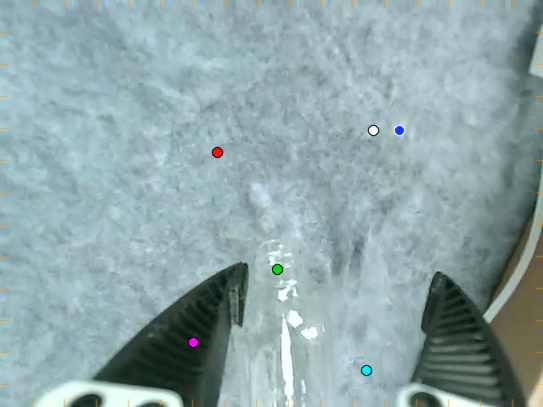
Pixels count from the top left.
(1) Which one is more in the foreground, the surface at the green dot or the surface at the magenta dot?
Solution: The surface at the magenta dot
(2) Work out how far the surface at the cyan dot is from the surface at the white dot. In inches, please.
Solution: 4.6 inches
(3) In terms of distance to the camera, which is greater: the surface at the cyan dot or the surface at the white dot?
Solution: The surface at the cyan dot
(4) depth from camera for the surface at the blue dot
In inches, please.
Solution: 6.0 inches
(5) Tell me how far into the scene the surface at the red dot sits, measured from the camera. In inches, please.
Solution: 6.0 inches
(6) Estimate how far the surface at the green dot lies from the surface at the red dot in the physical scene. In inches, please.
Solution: 2.3 inches
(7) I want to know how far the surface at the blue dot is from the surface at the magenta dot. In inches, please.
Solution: 4.4 inches
